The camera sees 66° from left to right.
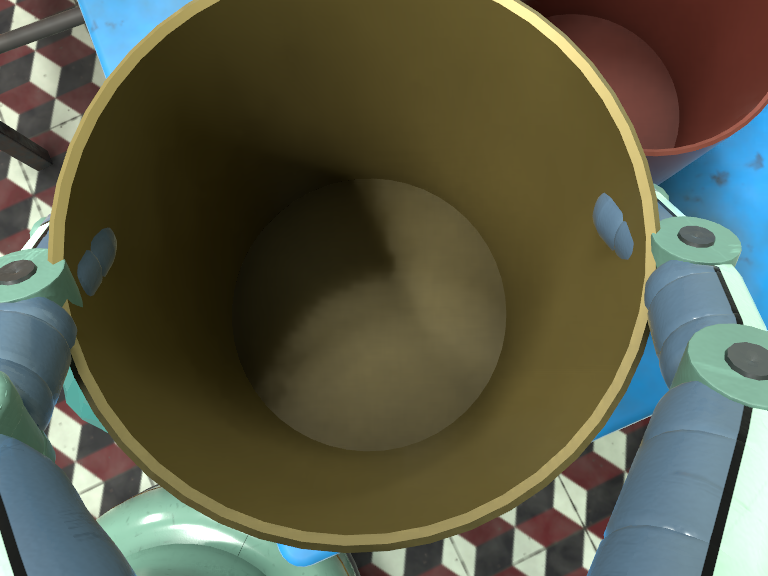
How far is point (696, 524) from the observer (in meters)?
0.045

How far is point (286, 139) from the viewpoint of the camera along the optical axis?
0.434ft

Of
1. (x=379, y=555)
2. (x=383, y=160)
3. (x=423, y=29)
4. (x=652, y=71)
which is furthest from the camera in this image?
(x=379, y=555)

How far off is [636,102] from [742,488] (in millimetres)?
233

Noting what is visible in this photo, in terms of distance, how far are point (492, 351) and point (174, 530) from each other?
75.7 cm

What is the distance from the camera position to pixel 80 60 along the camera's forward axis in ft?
3.500

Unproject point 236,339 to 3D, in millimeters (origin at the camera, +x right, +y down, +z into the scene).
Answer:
(-40, 14, 163)

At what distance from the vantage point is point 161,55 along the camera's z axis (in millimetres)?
84

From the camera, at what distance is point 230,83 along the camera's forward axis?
10.2 centimetres

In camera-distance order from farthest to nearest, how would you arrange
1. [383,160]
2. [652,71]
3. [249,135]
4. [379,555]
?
[379,555], [652,71], [383,160], [249,135]

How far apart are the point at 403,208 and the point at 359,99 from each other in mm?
50

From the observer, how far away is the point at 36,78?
106.3 cm

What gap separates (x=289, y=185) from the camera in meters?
0.157

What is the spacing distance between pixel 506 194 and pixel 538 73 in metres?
0.044

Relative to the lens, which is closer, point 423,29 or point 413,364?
point 423,29

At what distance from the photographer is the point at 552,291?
4.73 inches

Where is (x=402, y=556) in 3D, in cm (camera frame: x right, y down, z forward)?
(3.0, 42.8, 94.9)

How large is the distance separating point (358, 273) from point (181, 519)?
746 mm

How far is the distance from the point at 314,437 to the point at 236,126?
85 mm

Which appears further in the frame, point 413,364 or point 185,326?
point 413,364

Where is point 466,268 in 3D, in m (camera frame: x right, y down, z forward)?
(0.023, -0.005, 0.167)

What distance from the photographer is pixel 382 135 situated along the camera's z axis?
5.52 inches

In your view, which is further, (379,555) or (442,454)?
(379,555)
